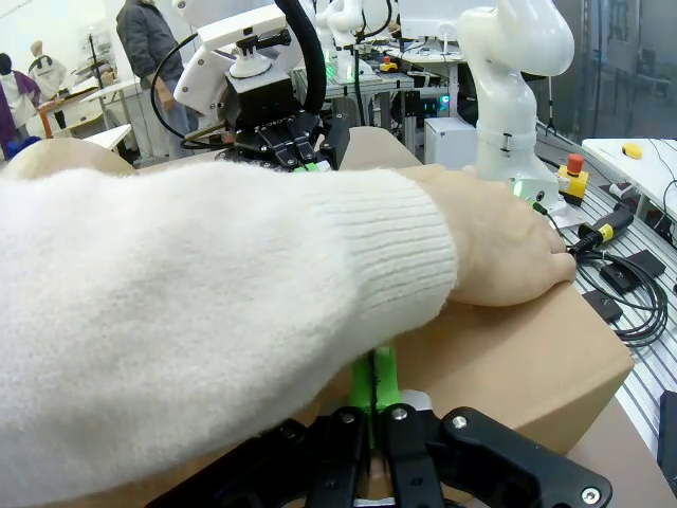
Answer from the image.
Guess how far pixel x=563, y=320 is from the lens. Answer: Approx. 0.180 m.
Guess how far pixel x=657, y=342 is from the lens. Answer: Approx. 0.419 m.
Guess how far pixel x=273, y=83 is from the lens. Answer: Approx. 0.302 m.
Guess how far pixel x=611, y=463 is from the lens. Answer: Approx. 0.194 m.
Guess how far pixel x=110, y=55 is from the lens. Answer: Approx. 3.398 m.
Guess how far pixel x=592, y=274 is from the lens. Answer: Approx. 0.555 m.
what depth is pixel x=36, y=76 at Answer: Approx. 2.823 m.
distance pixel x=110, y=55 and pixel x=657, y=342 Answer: Approx. 4.920 m.
